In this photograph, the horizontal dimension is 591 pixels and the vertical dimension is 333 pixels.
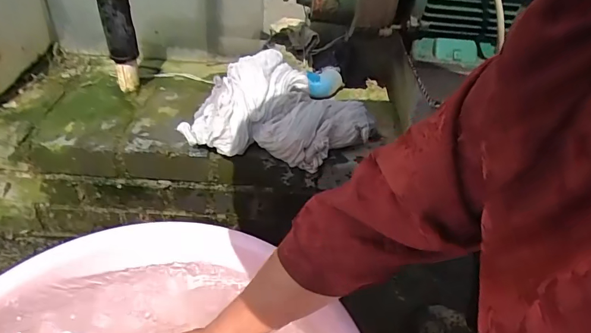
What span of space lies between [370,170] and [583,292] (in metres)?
0.172

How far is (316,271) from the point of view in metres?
0.343

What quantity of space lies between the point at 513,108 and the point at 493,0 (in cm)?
35.3

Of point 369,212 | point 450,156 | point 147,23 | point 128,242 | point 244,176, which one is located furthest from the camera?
point 147,23

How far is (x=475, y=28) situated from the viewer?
1.748 feet

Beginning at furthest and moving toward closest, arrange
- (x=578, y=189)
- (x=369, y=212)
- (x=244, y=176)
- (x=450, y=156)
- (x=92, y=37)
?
1. (x=92, y=37)
2. (x=244, y=176)
3. (x=369, y=212)
4. (x=450, y=156)
5. (x=578, y=189)

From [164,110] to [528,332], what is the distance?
0.553m

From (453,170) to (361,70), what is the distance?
0.487 m

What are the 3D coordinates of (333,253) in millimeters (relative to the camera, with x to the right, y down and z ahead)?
(31, 71, 337)

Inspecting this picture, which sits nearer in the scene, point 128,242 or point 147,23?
point 128,242

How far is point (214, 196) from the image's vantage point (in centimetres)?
60.2

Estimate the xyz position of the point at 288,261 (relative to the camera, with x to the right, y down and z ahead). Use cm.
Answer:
(-0.6, 8.3, 35.8)

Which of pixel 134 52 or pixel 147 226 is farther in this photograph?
pixel 134 52

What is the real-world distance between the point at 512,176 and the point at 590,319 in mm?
74

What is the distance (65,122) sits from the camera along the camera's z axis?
0.592m

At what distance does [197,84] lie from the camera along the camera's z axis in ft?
2.278

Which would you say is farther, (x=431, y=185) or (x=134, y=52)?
(x=134, y=52)

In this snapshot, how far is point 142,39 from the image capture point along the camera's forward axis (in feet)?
2.488

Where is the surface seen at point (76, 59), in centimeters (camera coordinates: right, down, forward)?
(-39.1, -19.2, 73.8)

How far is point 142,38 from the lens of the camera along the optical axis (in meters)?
0.756

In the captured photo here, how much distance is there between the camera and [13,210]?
632 mm

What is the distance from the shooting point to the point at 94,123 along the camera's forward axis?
59.4cm

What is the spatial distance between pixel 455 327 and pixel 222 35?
24.32 inches
